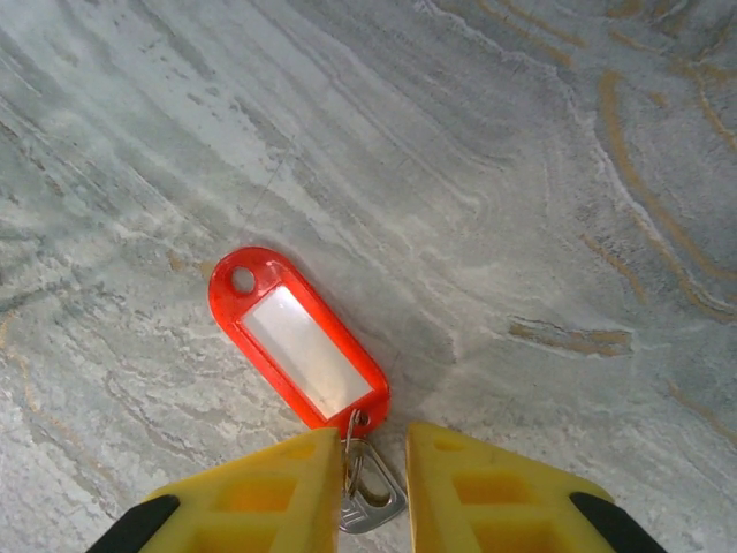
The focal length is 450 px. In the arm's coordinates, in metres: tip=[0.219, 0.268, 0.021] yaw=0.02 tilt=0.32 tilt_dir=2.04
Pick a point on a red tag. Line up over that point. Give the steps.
Red tag: at (298, 335)
Going straight down, the gripper lands at: (378, 433)
Gap right in the picture ≈ -0.017 m
Gap up in the picture ≈ 0.021 m
Picture right, in the arm's axes = (cos(yaw), sin(yaw)) = (cos(0.02), sin(0.02)) = (1.000, 0.020)
Picture up, in the arm's axes = (-sin(yaw), cos(yaw)) = (-0.020, 1.000)
Move = gap right × picture right + gap up × picture up = -0.017 × (1.000, 0.020) + 0.021 × (-0.020, 1.000) = (-0.017, 0.021) m
Target = tip + move = (0.219, 0.268) + (-0.017, 0.021) = (0.202, 0.289) m
Length of the move = √((-0.017)² + 0.021²) = 0.027 m
Lined up to begin with (within 0.02 m)? 0.027 ≥ 0.02, so no
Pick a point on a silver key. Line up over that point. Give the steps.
Silver key: at (370, 498)
Going straight down, the gripper lands at: (378, 433)
Gap right in the picture ≈ -0.002 m
Gap up in the picture ≈ -0.017 m
Picture right, in the arm's axes = (cos(yaw), sin(yaw)) = (cos(0.02), sin(0.02)) = (1.000, 0.020)
Picture up, in the arm's axes = (-sin(yaw), cos(yaw)) = (-0.020, 1.000)
Move = gap right × picture right + gap up × picture up = -0.002 × (1.000, 0.020) + (-0.017) × (-0.020, 1.000) = (-0.002, -0.017) m
Target = tip + move = (0.219, 0.268) + (-0.002, -0.017) = (0.217, 0.251) m
Length of the move = √((-0.002)² + (-0.017)²) = 0.017 m
Lined up to begin with (within 0.02 m)? 0.017 < 0.02, so yes
